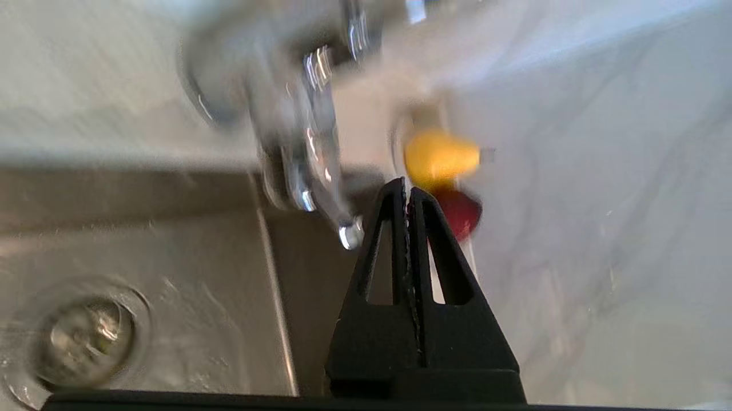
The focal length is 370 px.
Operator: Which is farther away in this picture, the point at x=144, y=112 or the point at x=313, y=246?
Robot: The point at x=313, y=246.
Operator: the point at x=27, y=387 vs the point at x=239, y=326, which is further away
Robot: The point at x=239, y=326.
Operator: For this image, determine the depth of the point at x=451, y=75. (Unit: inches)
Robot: Approximately 18.4 inches.
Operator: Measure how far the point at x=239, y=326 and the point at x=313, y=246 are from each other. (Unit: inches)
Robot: Approximately 5.5 inches.
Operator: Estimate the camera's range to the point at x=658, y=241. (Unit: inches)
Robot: Approximately 16.8 inches.
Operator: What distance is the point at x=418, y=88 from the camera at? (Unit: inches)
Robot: Approximately 19.0 inches.
